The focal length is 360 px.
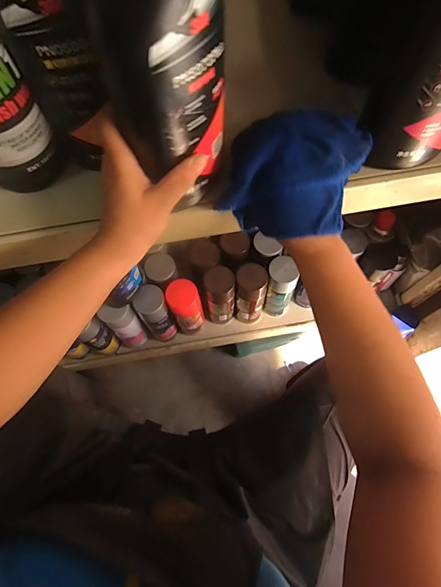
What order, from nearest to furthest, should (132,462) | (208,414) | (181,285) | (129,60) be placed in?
(129,60), (132,462), (181,285), (208,414)

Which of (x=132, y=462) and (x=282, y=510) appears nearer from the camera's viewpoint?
(x=282, y=510)

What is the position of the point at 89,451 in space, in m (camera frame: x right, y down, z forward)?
(-0.193, 0.233, 0.524)

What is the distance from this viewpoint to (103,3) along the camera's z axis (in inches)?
8.16

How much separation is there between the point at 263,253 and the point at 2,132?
0.508 metres

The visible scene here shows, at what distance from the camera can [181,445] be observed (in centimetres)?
58.5

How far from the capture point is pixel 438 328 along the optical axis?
2.546 ft

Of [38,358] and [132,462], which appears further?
[132,462]

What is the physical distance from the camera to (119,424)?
617mm

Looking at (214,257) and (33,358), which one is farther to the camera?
(214,257)

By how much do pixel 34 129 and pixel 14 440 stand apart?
39.9 centimetres

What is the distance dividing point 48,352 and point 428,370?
1.066 metres

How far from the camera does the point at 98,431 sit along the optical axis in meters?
0.564

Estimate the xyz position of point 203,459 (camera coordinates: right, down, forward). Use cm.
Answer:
(-2.6, 25.3, 54.3)

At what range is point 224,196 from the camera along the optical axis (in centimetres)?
35.0

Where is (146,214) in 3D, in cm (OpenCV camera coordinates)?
(-6.2, -6.7, 29.9)

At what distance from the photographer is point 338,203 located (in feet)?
1.085

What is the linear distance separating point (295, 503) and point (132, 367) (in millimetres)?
572

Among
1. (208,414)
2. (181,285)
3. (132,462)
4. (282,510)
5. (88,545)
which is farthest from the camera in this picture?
(208,414)

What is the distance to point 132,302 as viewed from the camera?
2.263 ft

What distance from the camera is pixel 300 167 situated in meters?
0.307

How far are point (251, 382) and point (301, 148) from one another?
760 mm

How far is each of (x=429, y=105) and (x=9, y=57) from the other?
13.49 inches
